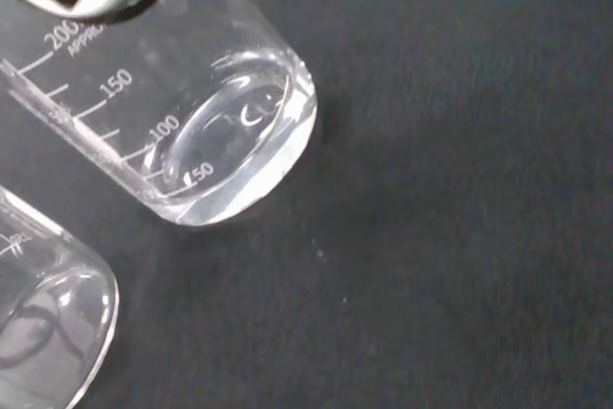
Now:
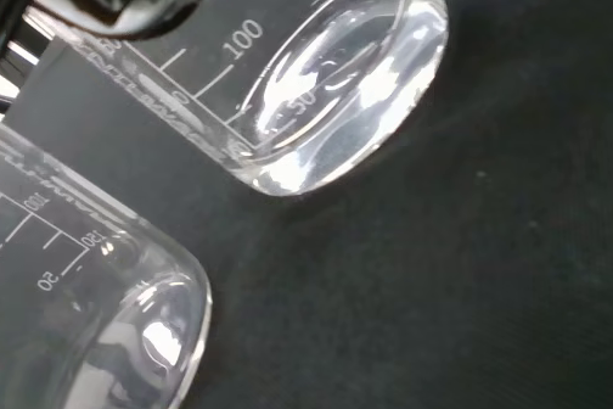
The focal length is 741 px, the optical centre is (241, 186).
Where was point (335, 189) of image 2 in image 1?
[221, 231]
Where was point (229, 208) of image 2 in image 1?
[135, 217]
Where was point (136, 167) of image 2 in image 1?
[49, 143]
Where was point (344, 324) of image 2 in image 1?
[219, 344]
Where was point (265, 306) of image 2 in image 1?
[162, 314]
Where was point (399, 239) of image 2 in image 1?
[262, 287]
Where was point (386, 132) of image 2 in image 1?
[264, 190]
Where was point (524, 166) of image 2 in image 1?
[349, 254]
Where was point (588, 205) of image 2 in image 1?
[379, 297]
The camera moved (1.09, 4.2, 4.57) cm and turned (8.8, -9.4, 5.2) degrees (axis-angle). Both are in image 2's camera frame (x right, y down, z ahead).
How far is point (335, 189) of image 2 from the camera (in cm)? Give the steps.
In image 1: (221, 231)
Lens distortion: small
Without the rotation = (221, 231) rotated by (-8.8, 9.4, -5.2) degrees = (354, 344)
Shift in y = 344 - 189 = 155 px
Pixels from centre = 344 - 186 = 158 px
Depth = (focal length * move down - pixels from centre * move ahead) / shift = (741 * 4.2 - 158 * 4.57) / 155 = (3112.2 - 722.06) / 155 = 2390.14 / 155 = 15.4 cm
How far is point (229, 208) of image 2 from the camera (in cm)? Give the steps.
In image 1: (135, 217)
Lens distortion: small
Without the rotation = (135, 217) rotated by (-8.8, 9.4, -5.2) degrees = (265, 336)
Shift in y = 336 - 208 = 128 px
Pixels from centre = 336 - 186 = 150 px
Depth = (focal length * move down - pixels from centre * move ahead) / shift = (741 * 4.2 - 150 * 4.57) / 128 = (3112.2 - 685.5) / 128 = 2426.7 / 128 = 19.0 cm
